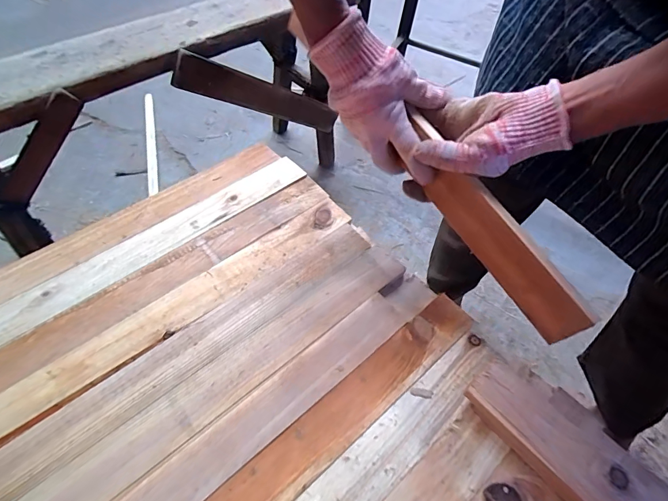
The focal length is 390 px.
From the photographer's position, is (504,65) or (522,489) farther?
(504,65)

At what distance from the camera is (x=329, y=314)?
18.24 inches

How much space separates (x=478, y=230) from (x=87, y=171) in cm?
108.7

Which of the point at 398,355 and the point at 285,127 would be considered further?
the point at 285,127

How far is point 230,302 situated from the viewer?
0.461m

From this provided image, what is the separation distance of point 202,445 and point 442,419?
24.0 centimetres

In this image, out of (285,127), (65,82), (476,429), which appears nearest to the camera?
(476,429)

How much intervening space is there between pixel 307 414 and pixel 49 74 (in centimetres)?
68.4

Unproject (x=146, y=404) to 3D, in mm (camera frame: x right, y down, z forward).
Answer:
(-189, 155, 386)

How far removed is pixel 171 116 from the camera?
1.254m

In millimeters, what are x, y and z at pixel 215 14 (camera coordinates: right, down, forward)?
(-238, -470, 771)

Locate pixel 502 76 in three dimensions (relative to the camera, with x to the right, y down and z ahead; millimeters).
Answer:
(208, -217, 504)

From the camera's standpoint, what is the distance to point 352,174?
1.183 m

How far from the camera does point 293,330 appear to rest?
44.9cm

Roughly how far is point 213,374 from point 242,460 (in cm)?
8.9

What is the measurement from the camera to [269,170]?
595 mm

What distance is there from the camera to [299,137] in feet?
4.173

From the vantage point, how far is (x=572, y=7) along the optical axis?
1.365 feet

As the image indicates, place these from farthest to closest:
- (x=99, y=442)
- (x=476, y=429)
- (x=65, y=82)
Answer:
(x=65, y=82), (x=476, y=429), (x=99, y=442)

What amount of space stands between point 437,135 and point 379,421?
30.6 cm

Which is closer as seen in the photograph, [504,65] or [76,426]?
[76,426]

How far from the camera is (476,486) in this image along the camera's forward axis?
1.242 ft

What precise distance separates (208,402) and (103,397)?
0.348ft
